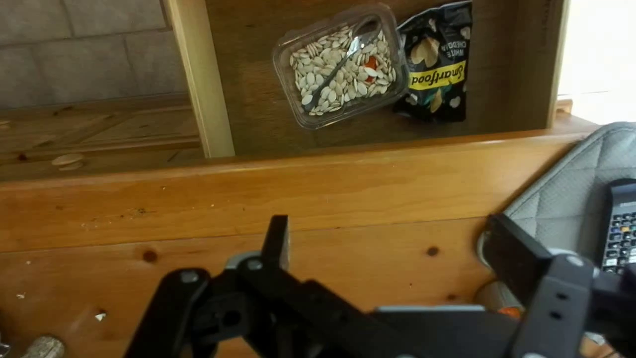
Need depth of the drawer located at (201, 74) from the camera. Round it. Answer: Roughly 52 cm from the viewpoint.
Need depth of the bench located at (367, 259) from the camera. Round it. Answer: Roughly 44 cm from the viewpoint.
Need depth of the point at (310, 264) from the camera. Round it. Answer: Roughly 44 cm from the viewpoint.
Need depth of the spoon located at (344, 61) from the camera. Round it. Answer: Roughly 55 cm from the viewpoint.
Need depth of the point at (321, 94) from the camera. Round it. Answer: Roughly 57 cm from the viewpoint.
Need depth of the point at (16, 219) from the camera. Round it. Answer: Roughly 42 cm from the viewpoint.
